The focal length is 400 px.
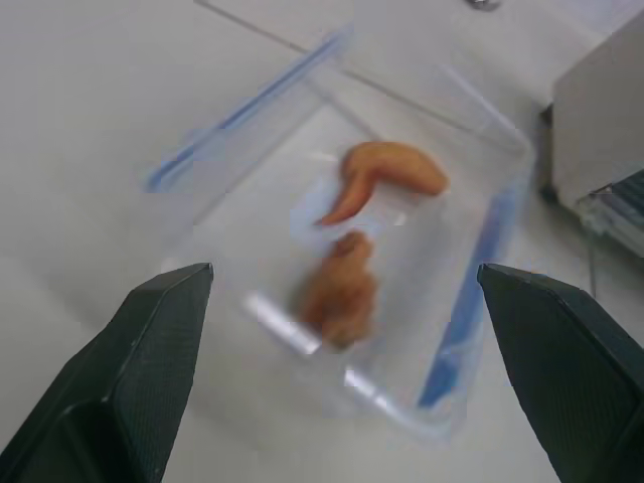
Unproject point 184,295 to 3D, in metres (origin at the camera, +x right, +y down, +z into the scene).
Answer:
(-0.028, 0.011, 0.081)

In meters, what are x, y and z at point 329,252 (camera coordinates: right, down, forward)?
(0.004, 0.004, 0.194)

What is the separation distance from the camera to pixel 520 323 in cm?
8.3

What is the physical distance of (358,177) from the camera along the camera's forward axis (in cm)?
21.9

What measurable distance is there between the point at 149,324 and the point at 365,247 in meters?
0.14

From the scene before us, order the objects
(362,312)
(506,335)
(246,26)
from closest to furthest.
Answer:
(506,335) < (362,312) < (246,26)

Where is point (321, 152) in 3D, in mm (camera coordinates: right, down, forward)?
(0, -51, 224)

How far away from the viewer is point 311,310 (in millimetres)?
164

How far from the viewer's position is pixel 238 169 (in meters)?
0.20

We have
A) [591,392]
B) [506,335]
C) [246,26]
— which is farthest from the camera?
[246,26]

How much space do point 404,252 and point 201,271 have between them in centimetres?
14.5

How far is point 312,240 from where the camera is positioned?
0.20 meters

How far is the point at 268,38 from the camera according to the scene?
25.2 cm

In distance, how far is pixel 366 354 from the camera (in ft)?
0.56

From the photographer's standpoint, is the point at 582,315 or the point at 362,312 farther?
the point at 362,312

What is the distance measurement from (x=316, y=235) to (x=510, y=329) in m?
0.12

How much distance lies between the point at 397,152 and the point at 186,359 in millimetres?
182

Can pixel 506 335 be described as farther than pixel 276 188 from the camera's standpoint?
No

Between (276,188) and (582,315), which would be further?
(276,188)

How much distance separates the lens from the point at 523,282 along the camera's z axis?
8.2 cm

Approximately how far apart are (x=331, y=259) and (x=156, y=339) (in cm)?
12.5

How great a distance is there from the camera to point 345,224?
0.21 metres
